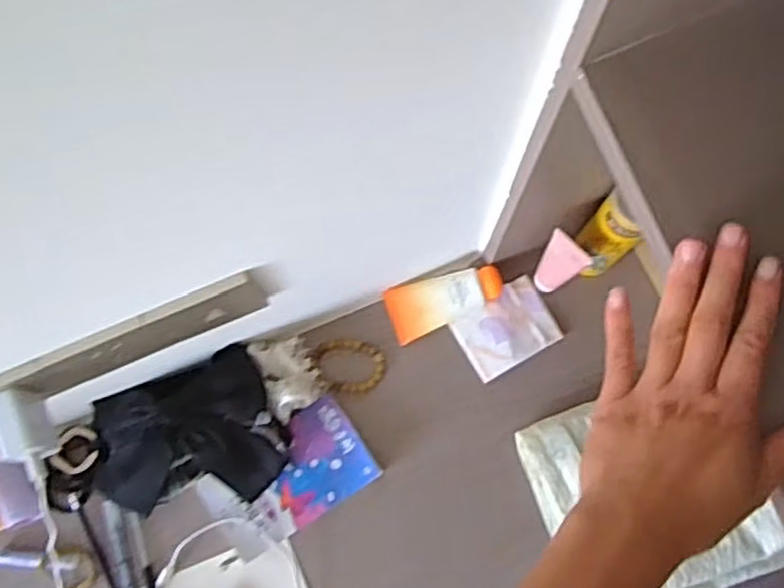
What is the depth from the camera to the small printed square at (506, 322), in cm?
77.6
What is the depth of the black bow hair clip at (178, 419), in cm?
73.6
